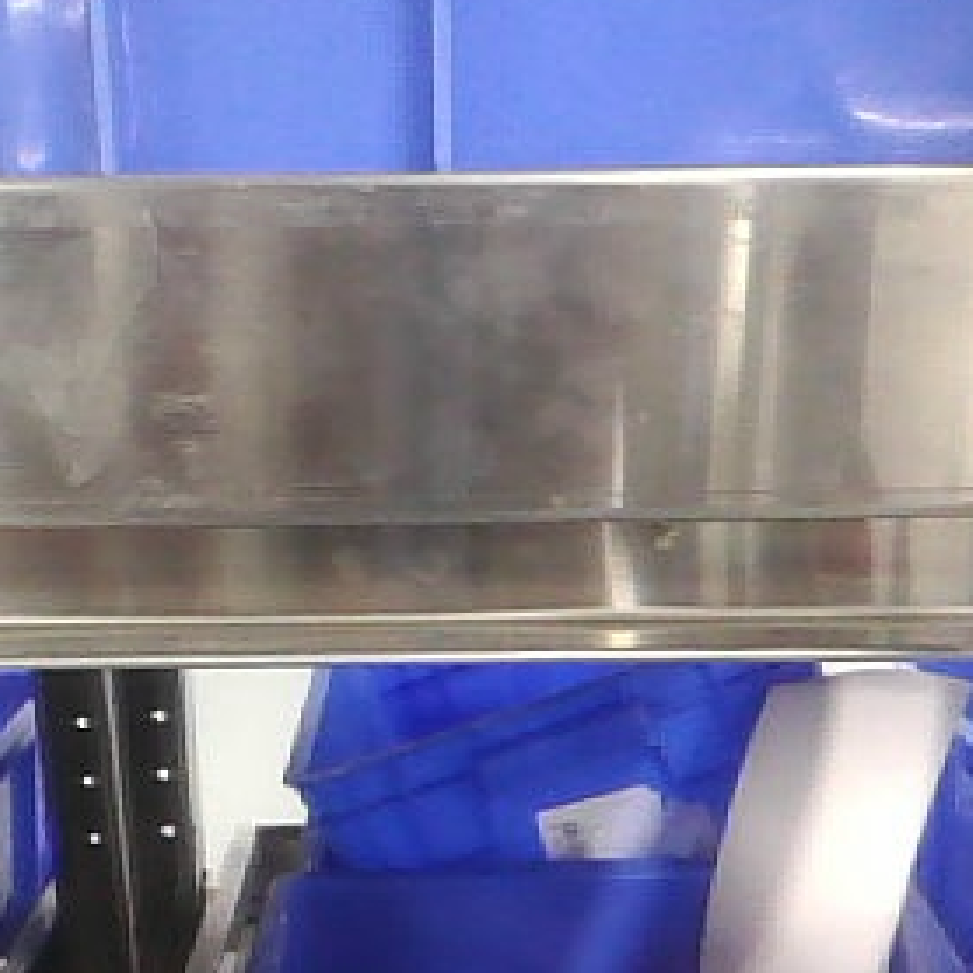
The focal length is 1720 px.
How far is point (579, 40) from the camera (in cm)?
34.4
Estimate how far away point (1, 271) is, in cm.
34.1
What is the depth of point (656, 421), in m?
0.348
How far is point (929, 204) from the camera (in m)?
0.338
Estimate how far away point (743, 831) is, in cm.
95.1
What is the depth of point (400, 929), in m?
0.971
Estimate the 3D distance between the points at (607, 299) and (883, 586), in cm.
9.6
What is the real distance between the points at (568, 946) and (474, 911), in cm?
5.7
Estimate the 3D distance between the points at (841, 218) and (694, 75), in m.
0.042
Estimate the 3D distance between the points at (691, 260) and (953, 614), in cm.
10.6
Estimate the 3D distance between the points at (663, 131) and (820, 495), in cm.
8.0
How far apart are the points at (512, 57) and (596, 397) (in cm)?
7.0
